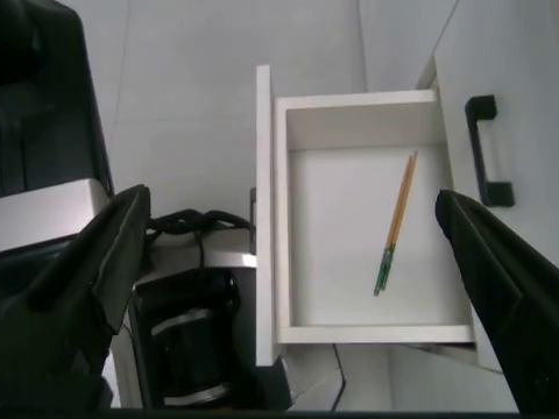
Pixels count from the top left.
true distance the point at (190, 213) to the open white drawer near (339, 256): 37.5 cm
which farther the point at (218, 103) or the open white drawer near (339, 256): the point at (218, 103)
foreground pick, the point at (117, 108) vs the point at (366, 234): the point at (366, 234)
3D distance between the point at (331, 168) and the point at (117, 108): 88.2 cm
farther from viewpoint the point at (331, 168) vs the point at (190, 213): the point at (190, 213)
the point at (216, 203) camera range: 108.5 cm
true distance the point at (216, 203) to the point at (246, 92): 35.7 cm
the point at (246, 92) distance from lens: 116.2 cm
